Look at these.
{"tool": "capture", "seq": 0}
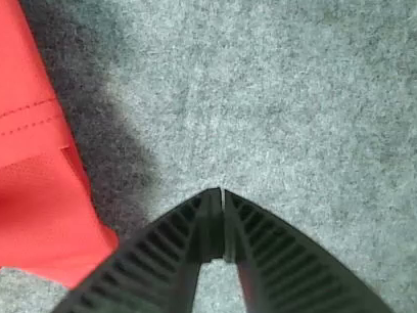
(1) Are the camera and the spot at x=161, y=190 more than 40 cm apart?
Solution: Nope.
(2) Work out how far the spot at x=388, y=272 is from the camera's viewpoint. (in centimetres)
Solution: Approx. 24.2 cm.
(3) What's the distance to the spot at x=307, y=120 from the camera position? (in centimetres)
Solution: Approx. 21.4 cm.
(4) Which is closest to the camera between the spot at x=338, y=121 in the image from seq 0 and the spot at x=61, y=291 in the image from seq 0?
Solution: The spot at x=338, y=121 in the image from seq 0.
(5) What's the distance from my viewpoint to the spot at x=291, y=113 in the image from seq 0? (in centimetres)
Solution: Approx. 21.4 cm.
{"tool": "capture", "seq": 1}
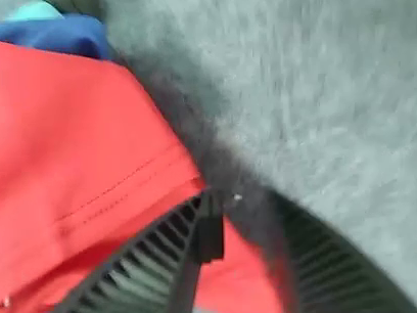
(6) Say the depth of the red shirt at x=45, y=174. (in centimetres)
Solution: Approx. 19.5 cm.
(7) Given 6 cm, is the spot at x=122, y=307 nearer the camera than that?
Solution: Nope.
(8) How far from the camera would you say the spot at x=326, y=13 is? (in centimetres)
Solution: Approx. 23.0 cm.
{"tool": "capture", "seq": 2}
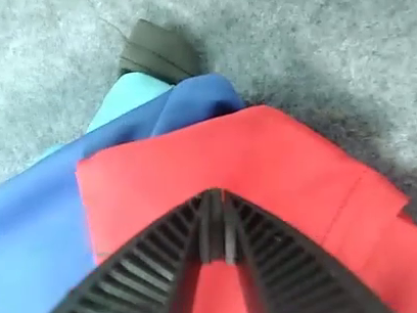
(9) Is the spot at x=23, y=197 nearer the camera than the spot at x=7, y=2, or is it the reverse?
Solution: The spot at x=23, y=197.
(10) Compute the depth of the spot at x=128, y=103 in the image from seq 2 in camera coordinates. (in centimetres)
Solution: Approx. 17.8 cm.
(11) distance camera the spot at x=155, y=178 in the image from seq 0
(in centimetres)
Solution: Approx. 23.0 cm.
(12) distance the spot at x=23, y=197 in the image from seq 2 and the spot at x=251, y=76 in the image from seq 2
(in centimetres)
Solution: Approx. 10.0 cm.
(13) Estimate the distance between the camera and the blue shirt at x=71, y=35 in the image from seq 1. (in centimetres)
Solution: Approx. 21.8 cm.
